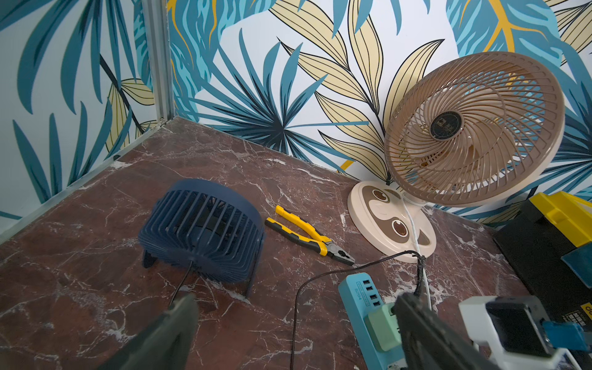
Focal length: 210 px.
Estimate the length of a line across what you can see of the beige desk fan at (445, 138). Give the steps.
True span ~ 23.7 cm
Edge pixels: (410, 89), (491, 201)
Apparent span = sqrt((491 - 410)**2 + (201 - 89)**2) = 138 px
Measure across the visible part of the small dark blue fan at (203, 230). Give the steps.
True span ~ 12.6 cm
Edge pixels: (150, 216), (261, 247)
Apparent span = sqrt((261 - 150)**2 + (247 - 216)**2) = 115 px
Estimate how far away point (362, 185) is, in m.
0.540
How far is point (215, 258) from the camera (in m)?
0.219
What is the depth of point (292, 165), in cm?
55.0
